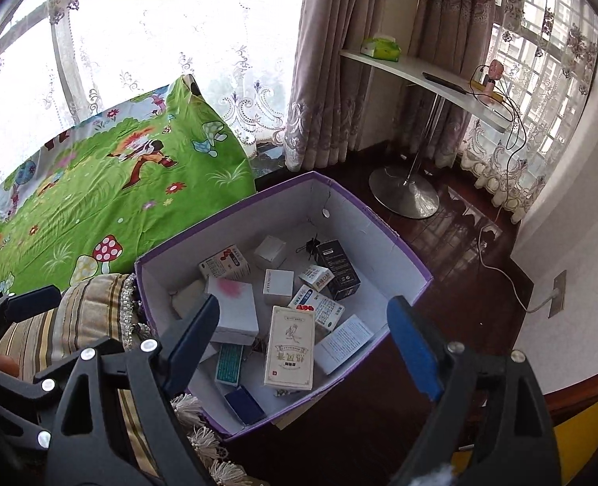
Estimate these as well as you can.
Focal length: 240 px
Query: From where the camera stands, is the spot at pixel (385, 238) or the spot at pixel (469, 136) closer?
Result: The spot at pixel (385, 238)
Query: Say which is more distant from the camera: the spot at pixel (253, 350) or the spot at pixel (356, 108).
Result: The spot at pixel (356, 108)
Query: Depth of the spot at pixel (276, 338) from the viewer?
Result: Around 0.257 meters
